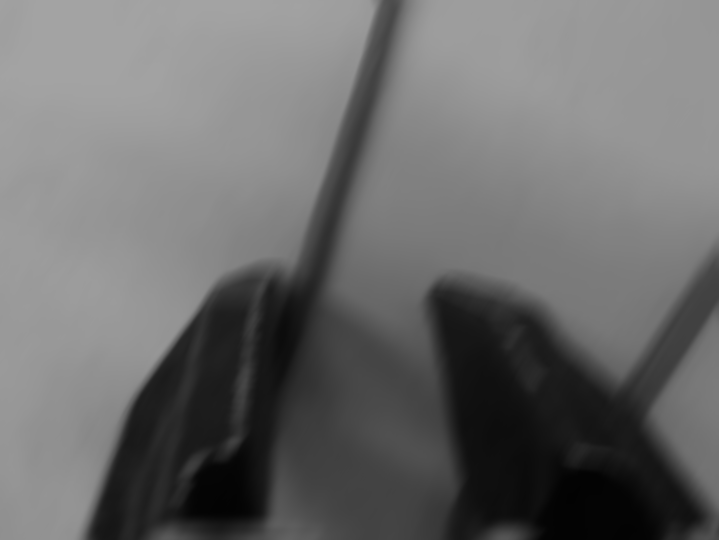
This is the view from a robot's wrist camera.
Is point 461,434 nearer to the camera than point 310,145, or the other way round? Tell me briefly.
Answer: Point 461,434, I think.
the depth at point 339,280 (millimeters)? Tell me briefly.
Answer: Around 108 mm.
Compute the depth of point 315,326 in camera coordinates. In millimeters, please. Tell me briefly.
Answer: 106 mm, roughly.
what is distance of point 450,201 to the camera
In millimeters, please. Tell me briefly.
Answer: Estimated at 113 mm.
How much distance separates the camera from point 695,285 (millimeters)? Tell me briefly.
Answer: Roughly 110 mm.
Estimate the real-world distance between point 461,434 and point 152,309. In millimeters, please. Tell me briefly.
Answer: 57 mm
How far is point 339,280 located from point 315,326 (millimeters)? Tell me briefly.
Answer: Straight line: 9 mm.
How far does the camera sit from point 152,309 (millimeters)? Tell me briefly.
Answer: Its depth is about 105 mm.
